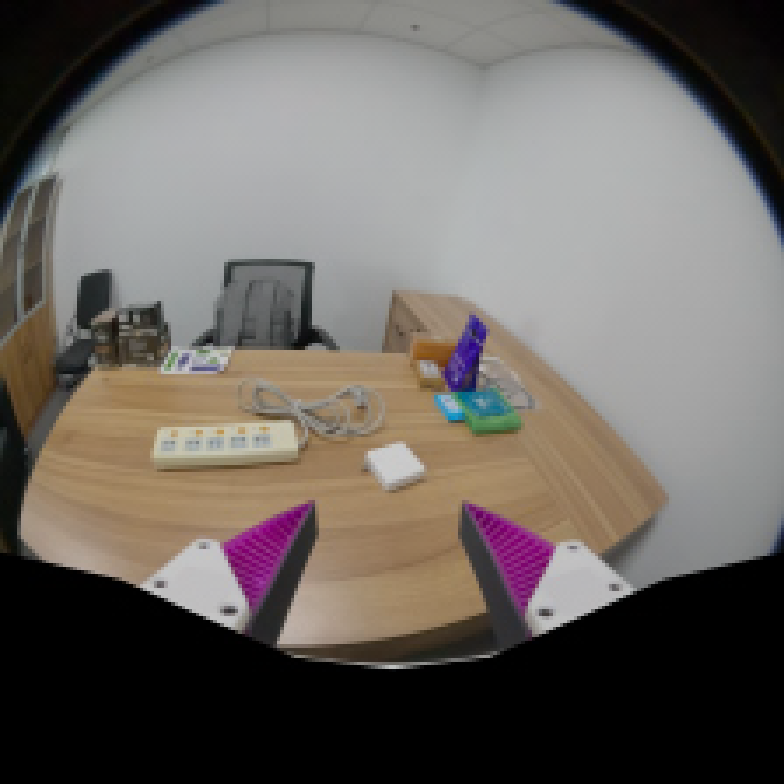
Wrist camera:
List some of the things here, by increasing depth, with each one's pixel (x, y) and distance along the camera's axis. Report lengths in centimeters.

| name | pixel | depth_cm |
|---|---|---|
| white power strip | [257, 442] | 46.9 |
| white cable | [327, 418] | 59.5 |
| green packet | [484, 411] | 69.1 |
| small blue packet | [446, 404] | 70.0 |
| purple package | [460, 376] | 76.6 |
| small cardboard box | [428, 355] | 86.6 |
| gray backpack | [260, 313] | 109.6 |
| black office chair | [295, 281] | 123.8 |
| wooden cabinet | [400, 327] | 144.5 |

